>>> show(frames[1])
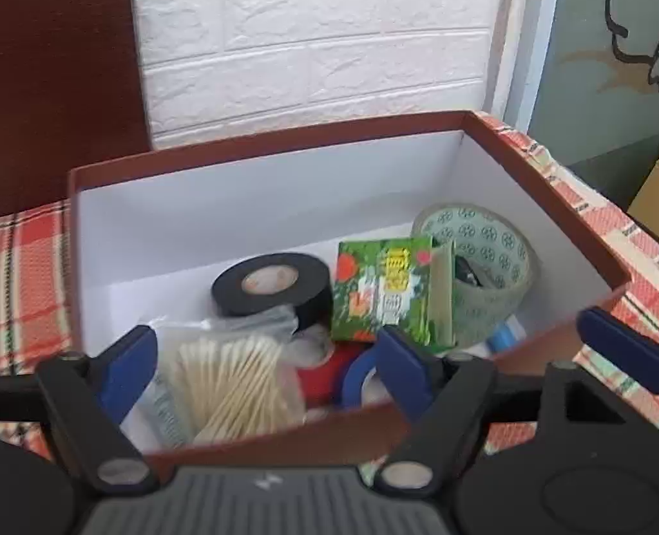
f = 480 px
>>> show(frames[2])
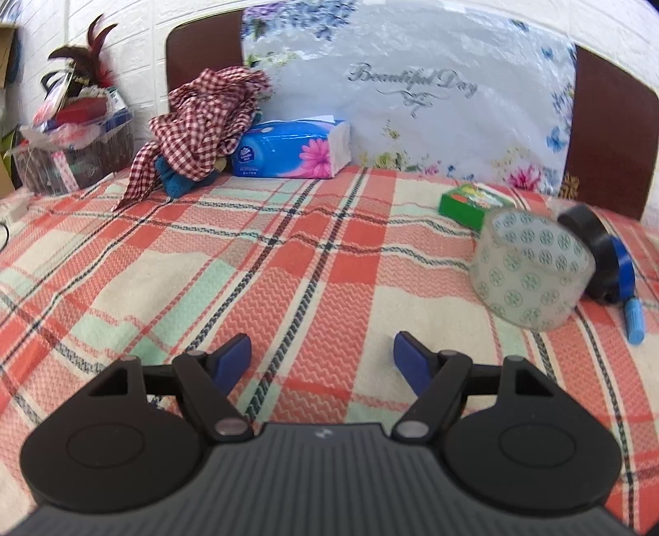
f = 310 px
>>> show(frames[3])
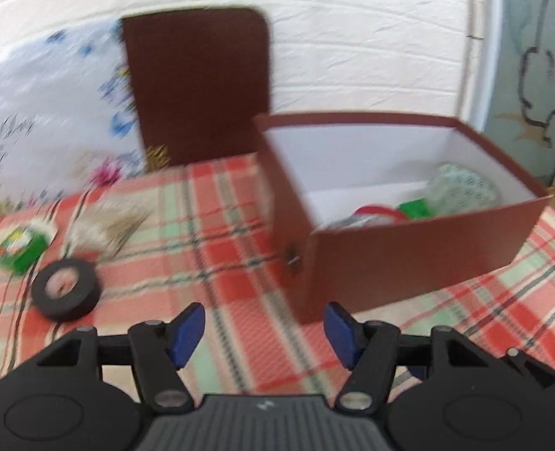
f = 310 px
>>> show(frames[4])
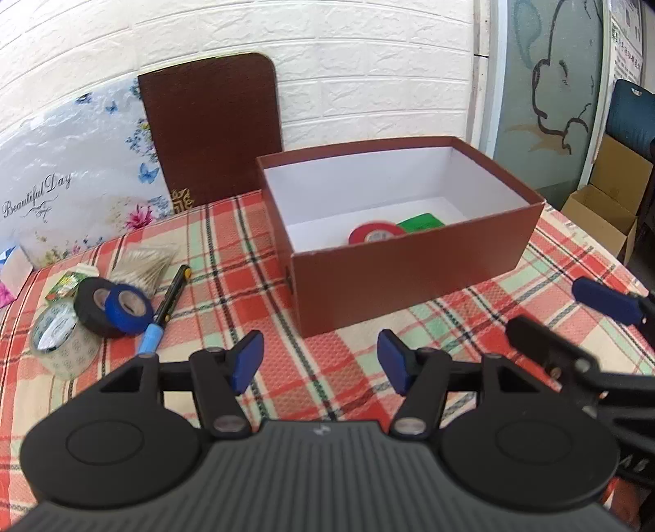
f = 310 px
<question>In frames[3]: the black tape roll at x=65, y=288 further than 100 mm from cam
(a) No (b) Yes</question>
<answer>b</answer>
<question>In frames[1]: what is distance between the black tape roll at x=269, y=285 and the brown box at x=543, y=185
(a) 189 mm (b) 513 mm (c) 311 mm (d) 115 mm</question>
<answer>a</answer>
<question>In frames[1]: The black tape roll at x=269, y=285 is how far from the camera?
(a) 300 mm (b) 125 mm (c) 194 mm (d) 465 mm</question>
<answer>a</answer>
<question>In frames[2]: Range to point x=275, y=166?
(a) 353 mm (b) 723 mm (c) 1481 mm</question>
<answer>a</answer>
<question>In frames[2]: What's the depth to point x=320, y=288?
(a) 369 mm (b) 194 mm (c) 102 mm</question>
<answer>b</answer>
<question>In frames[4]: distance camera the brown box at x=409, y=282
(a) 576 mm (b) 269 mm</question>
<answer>b</answer>
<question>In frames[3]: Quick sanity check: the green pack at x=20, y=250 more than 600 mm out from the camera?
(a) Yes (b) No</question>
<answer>b</answer>
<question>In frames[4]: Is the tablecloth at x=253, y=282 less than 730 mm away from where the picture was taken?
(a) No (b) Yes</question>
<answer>b</answer>
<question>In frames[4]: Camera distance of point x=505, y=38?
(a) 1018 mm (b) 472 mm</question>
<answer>b</answer>
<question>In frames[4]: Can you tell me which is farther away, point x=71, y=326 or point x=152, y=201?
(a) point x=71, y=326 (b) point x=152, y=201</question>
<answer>b</answer>
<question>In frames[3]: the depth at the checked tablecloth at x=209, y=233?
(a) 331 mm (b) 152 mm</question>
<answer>a</answer>
